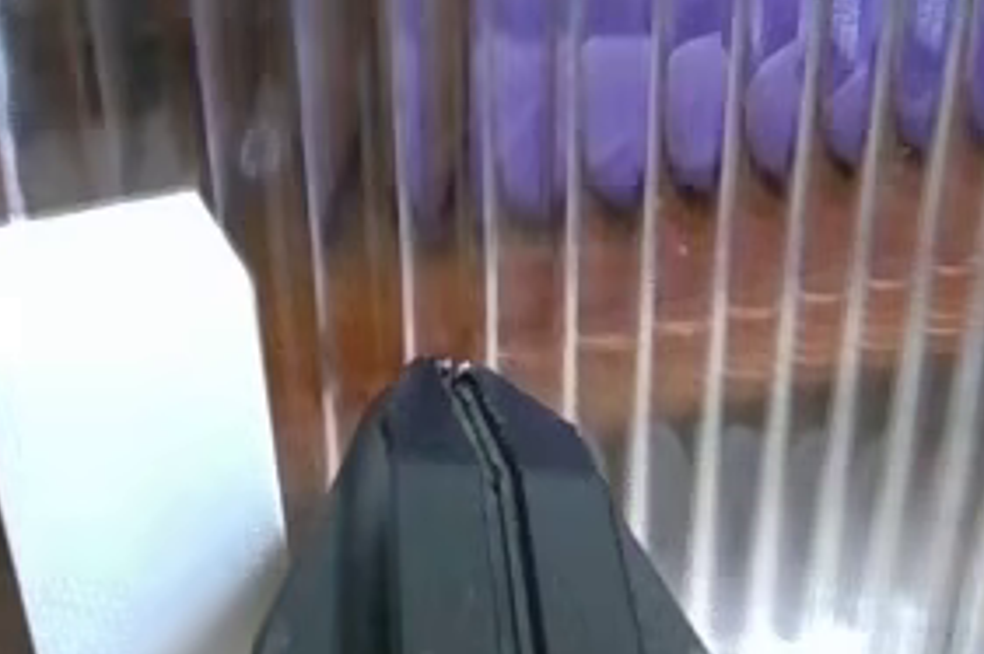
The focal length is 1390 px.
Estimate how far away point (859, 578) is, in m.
0.136
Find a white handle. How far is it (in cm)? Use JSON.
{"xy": [113, 508], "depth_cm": 8.7}
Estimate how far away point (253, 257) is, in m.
0.106
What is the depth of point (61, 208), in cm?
10.0
